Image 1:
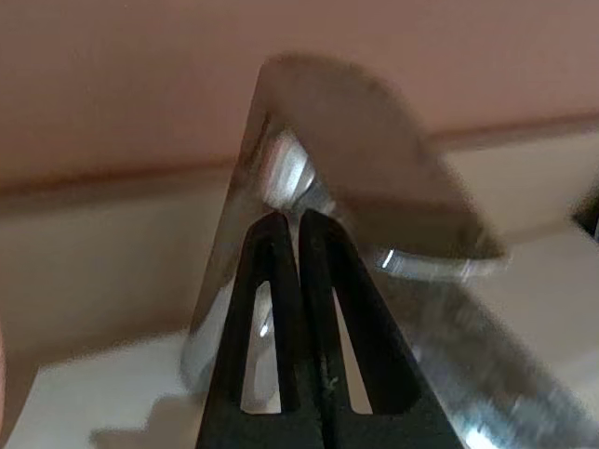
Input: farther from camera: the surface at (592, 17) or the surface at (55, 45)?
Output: surface at (592, 17)
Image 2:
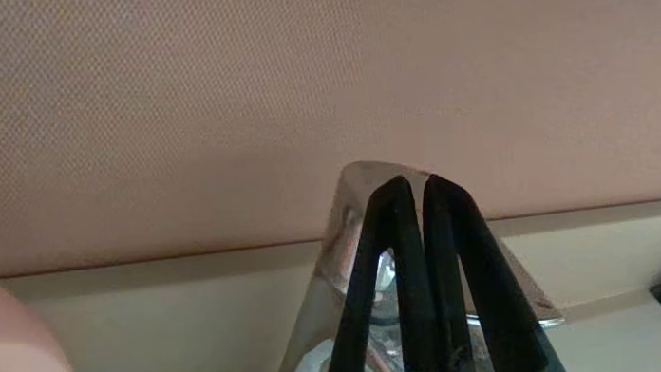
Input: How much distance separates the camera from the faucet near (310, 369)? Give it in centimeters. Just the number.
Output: 23.4
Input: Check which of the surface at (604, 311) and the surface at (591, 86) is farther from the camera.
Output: surface at (604, 311)
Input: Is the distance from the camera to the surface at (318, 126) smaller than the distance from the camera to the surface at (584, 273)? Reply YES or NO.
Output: YES.
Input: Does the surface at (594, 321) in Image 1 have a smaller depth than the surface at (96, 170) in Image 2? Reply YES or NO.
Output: NO.
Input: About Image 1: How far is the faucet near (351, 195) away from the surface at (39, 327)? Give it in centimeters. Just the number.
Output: 17.8
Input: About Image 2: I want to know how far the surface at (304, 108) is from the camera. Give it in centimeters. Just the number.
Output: 23.0
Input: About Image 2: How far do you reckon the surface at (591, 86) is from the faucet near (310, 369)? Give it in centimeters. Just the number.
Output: 18.2
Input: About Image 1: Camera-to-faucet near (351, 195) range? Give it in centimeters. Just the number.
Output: 13.0
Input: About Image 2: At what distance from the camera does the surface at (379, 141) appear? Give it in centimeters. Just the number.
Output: 25.5
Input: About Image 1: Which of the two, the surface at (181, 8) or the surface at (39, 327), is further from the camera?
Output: surface at (39, 327)
